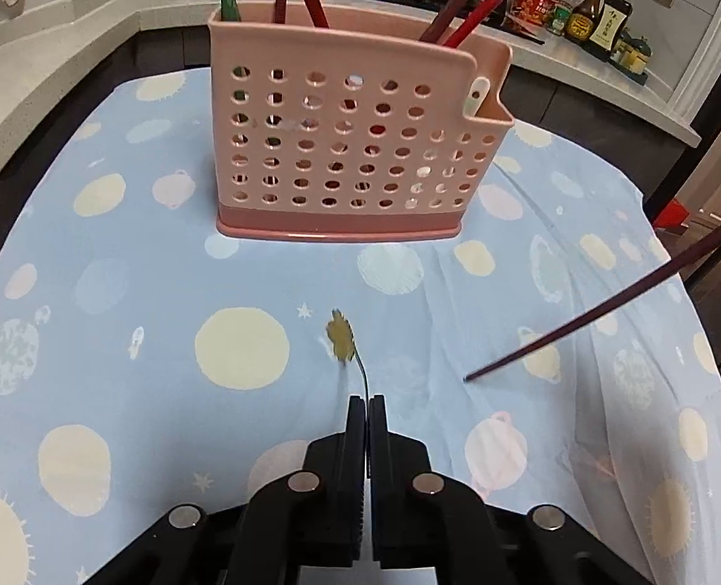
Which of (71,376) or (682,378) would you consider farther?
(682,378)

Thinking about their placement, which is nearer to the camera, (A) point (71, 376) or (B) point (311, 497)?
(B) point (311, 497)

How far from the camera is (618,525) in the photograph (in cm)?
17.4

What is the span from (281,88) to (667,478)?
1.200 ft

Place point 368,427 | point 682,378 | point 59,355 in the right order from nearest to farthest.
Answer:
1. point 368,427
2. point 59,355
3. point 682,378

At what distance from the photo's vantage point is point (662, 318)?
29.5 cm

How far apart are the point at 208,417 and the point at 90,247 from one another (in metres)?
0.15

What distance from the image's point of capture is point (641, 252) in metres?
0.35

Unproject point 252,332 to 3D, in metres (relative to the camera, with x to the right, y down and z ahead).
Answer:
(-0.062, 0.023, 0.213)

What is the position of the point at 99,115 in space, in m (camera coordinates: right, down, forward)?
(-0.285, -0.196, 0.319)

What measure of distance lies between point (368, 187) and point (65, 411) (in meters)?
0.23

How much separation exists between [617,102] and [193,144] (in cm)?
83.3

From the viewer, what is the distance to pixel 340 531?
6.6cm

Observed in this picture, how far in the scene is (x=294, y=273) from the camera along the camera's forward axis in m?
0.24

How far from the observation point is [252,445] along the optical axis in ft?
0.58

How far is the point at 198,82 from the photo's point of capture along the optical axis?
1.159 ft

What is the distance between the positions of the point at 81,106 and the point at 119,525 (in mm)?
477

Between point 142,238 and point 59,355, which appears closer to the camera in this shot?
point 59,355

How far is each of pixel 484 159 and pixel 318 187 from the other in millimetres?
111

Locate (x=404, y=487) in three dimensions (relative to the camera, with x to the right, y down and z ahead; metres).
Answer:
(0.010, 0.043, 0.077)

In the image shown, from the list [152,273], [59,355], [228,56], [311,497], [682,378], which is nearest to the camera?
[311,497]

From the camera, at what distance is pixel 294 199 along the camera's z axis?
0.783 ft

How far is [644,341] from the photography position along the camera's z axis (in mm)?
272
